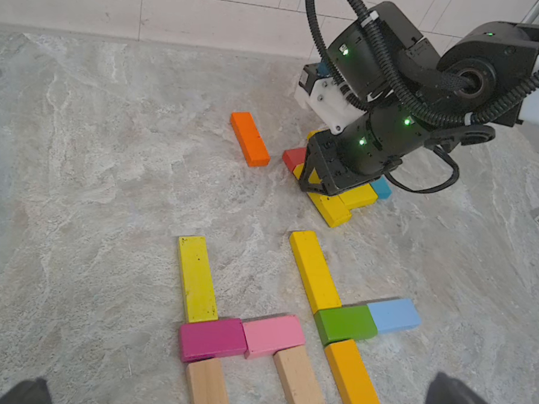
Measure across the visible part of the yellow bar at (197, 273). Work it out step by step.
Physical size ≈ 8.2 cm
Edge pixels: (194, 236), (202, 321)
Apparent size = √((202 − 194)² + (321 − 236)²) = 85 px
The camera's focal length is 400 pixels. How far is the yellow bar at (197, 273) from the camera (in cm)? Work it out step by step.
Distance = focal length × physical size / apparent size = 400 × 8.2 / 85 = 38.6 cm
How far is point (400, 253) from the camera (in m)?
0.498
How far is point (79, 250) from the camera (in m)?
0.394
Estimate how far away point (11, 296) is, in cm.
35.2
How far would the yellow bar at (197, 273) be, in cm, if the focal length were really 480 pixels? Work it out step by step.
Distance = focal length × physical size / apparent size = 480 × 8.2 / 85 = 46.3 cm
